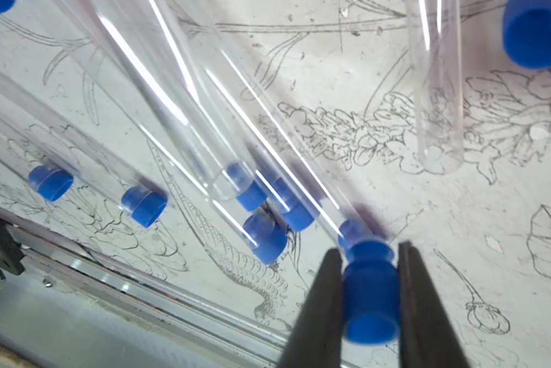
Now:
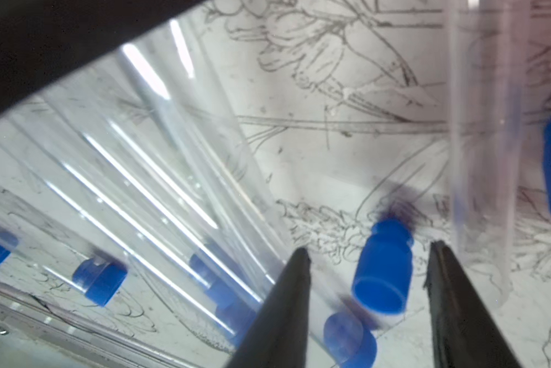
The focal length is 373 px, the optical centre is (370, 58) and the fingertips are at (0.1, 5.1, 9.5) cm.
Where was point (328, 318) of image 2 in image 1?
[341, 225]
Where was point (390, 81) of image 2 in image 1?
out of view
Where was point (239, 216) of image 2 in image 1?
[268, 124]
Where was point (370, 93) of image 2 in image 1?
out of view
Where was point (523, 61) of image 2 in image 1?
out of view
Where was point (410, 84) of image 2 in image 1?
out of view
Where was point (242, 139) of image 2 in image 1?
[272, 48]
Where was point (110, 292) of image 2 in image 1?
[152, 217]
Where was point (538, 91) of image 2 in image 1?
out of view
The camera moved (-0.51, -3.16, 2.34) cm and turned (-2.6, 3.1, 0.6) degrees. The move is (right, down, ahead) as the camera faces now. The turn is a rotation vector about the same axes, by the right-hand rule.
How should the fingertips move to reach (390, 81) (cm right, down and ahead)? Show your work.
Same point in image 1: out of view, so can't triangulate
Depth by eye ≈ 8.6 cm
Right of the camera = (x - centre x) · depth / focal length = (390 - 370) · 8.6 / 373 = 0.5 cm
Down from the camera = (y - centre y) · depth / focal length = (81 - 58) · 8.6 / 373 = 0.5 cm
From the fingertips = (right, down, depth) - fingertips = (0.5, 0.5, 8.6) - (0.1, 5.1, 9.5) = (0.4, -4.6, -0.9) cm
Would the fingertips close on that exact spot? no
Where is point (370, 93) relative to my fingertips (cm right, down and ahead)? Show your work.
Same point in image 1: out of view, so can't triangulate
Depth by eye ≈ 9.0 cm
Right of the camera = (x - centre x) · depth / focal length = (370 - 370) · 9.0 / 373 = 0.0 cm
Down from the camera = (y - centre y) · depth / focal length = (93 - 58) · 9.0 / 373 = 0.8 cm
From the fingertips = (right, down, depth) - fingertips = (0.0, 0.8, 9.0) - (0.1, 5.1, 9.5) = (-0.1, -4.3, -0.5) cm
Would the fingertips close on that exact spot? no
